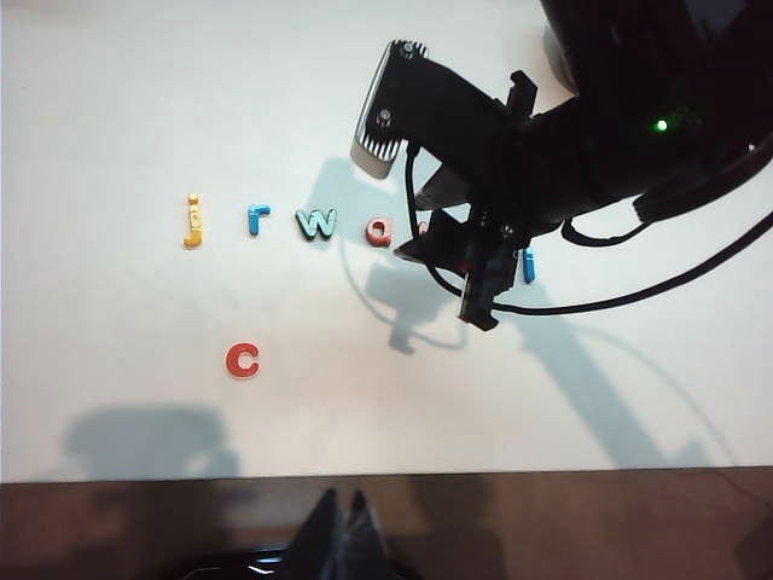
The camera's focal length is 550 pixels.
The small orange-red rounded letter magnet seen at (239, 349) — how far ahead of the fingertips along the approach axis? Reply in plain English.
It's 26.3 cm.

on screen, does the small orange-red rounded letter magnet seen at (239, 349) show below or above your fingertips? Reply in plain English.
In the image, the small orange-red rounded letter magnet seen at (239, 349) is above the fingertips.

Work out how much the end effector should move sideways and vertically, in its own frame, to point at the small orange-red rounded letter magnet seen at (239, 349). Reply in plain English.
Go 10.8 cm to the left and 15.1 cm down.

